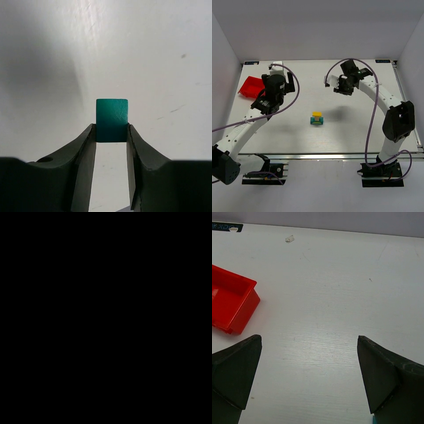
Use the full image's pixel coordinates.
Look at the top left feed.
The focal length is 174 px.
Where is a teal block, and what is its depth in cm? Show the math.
Position in the image: (111, 113)
Opposite edges: (111, 98), (111, 142)
Size in the image = 142 − 98 = 44 px
True size ≈ 3.6 cm
Distance = focal length × true size / size in the image = 174 × 3.6 / 44 = 14.2 cm
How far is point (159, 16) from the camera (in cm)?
25.5
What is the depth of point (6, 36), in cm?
20.6
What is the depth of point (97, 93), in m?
0.28
